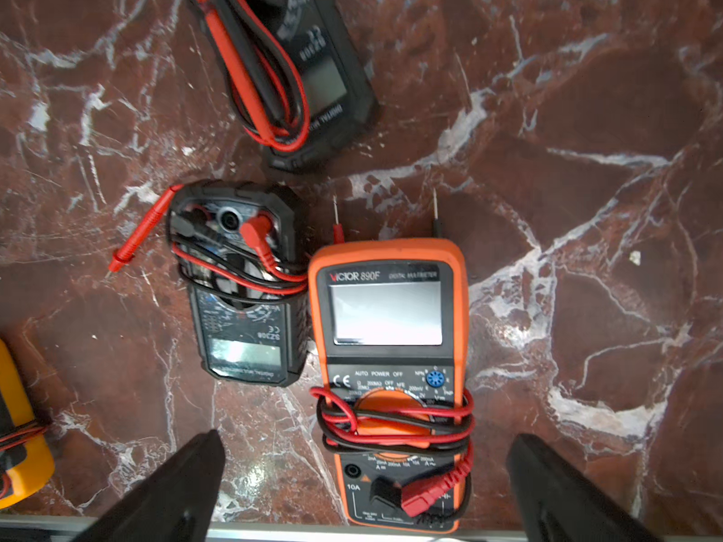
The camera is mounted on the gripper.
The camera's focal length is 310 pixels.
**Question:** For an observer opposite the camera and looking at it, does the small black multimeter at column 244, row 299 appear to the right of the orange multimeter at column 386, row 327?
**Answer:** Yes

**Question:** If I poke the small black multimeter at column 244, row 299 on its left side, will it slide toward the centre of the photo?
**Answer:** Yes

